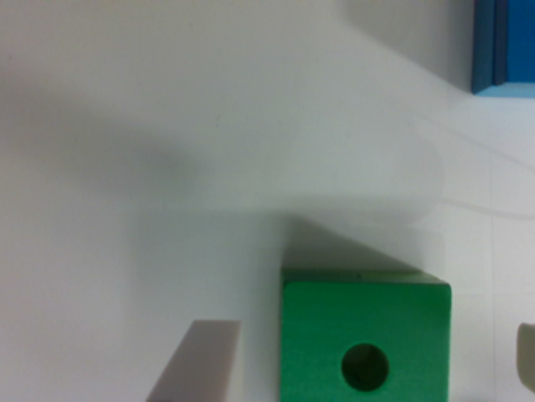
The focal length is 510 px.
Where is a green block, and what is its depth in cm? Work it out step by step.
Pixel: (365, 337)
Edge pixels: (281, 335), (448, 335)
Size in pixels = 448 - 281 = 167 px
Physical size ≈ 5.8 cm
Distance from the camera = focal length * physical size / size in pixels = 510 * 5.8 / 167 = 17.7 cm
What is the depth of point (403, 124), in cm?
20.9
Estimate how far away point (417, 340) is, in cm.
18.0
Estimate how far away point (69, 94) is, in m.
0.209
